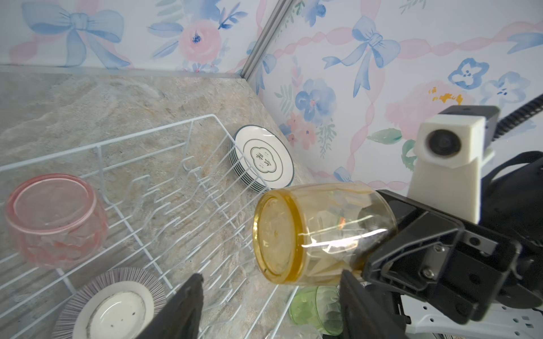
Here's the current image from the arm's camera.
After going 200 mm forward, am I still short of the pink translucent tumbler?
Nope.
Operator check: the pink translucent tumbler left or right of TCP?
Left.
